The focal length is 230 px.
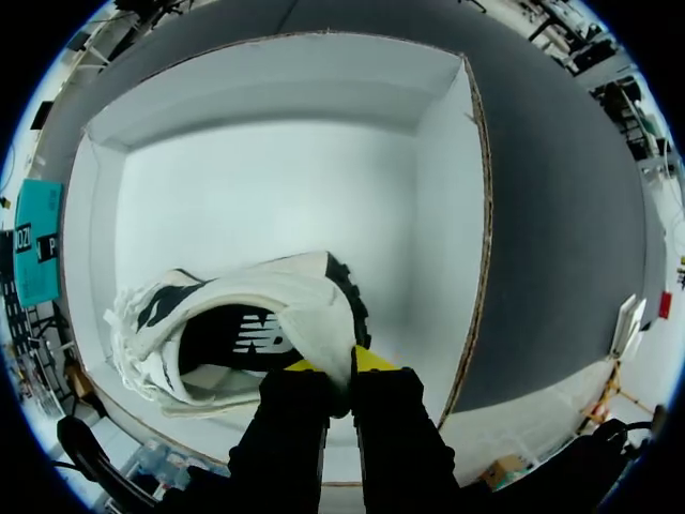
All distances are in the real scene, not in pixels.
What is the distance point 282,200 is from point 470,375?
27.1 cm

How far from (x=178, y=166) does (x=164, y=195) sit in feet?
0.12

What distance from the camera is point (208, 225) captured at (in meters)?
0.19

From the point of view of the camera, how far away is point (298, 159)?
18.4 cm

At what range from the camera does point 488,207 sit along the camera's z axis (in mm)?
89

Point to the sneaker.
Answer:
(247,333)

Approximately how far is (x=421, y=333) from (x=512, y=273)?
13.6 centimetres

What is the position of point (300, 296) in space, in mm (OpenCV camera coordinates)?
(-21, 16, 108)

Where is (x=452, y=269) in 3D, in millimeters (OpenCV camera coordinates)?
(63, 4, 120)

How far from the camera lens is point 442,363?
0.12 metres

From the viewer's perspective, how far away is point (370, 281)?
7.54 inches

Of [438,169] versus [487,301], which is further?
[487,301]

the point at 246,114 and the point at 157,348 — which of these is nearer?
the point at 157,348

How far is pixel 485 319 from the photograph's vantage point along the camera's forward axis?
0.20 meters

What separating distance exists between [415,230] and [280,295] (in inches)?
5.20

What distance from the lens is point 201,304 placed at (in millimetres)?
103

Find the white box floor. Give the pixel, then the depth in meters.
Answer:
(269, 182), 0.185 meters

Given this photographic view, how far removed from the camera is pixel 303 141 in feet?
0.60

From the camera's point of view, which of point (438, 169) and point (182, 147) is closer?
point (438, 169)
